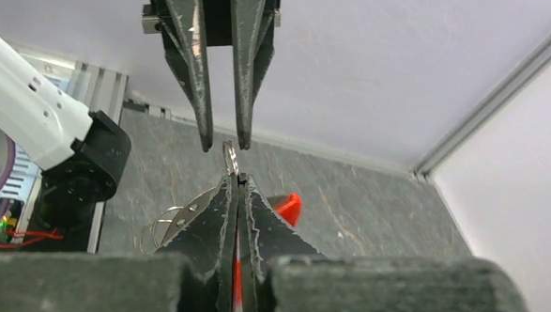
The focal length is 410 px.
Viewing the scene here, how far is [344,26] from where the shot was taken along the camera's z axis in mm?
709

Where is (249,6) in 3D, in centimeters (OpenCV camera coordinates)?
(-1.1, -6.5, 17.3)

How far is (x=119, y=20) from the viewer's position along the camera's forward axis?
0.631 m

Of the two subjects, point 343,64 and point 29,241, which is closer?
point 29,241

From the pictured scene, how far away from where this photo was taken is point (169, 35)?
8.13 inches

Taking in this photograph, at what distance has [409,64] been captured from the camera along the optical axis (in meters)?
0.792

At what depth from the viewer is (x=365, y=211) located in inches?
30.35

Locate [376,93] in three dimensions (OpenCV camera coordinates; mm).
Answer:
(203, -127, 833)

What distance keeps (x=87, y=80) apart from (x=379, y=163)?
0.657m

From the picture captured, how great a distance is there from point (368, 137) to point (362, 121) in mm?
55

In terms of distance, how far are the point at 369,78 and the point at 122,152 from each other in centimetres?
53.3

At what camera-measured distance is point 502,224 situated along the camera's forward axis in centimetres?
83.0

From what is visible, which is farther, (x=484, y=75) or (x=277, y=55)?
(x=484, y=75)

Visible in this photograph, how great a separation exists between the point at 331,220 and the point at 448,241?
0.278 meters

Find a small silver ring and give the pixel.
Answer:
[230,156]

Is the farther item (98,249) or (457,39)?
(457,39)

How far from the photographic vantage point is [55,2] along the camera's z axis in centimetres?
59.4

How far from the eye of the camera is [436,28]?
0.742 meters
